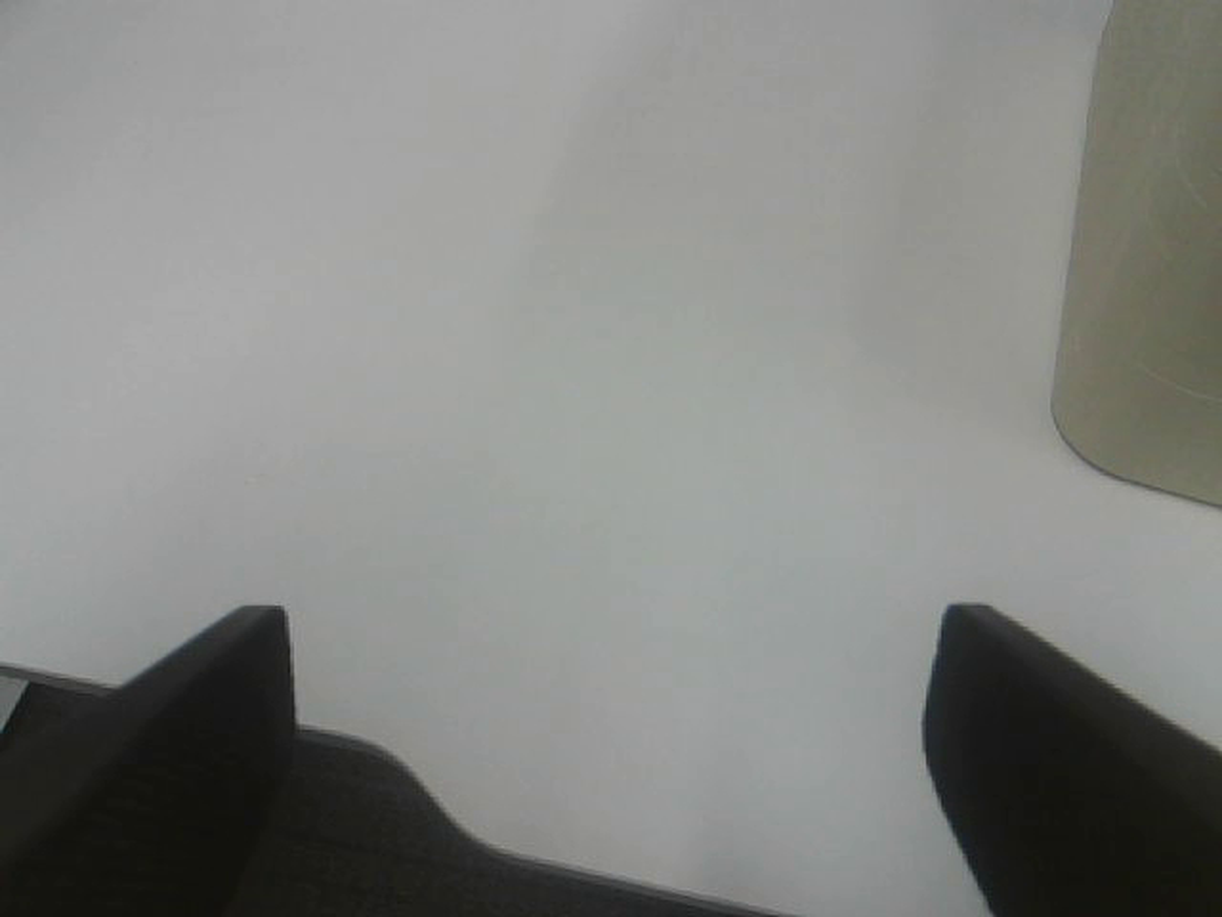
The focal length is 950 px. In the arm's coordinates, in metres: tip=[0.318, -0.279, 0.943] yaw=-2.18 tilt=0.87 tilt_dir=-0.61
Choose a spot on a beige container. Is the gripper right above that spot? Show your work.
Beige container: at (1146, 251)
Spot straight below the gripper: (594, 852)
Gap right in the picture ≈ 0.189 m
Gap up in the picture ≈ 0.183 m
Picture right, in the arm's axes = (cos(yaw), sin(yaw)) = (cos(-2.18), sin(-2.18)) = (-0.572, -0.820)
Picture up, in the arm's axes = (-sin(yaw), cos(yaw)) = (0.820, -0.572)
Move = gap right × picture right + gap up × picture up = 0.189 × (-0.572, -0.820) + 0.183 × (0.820, -0.572) = (0.042, -0.260) m
Goal = tip + move = (0.318, -0.279) + (0.042, -0.260) = (0.360, -0.539) m
Distance to move = √(0.042² + (-0.260)²) = 0.263 m
Lined up (within 0.02 m)? 0.263 ≥ 0.02, so no
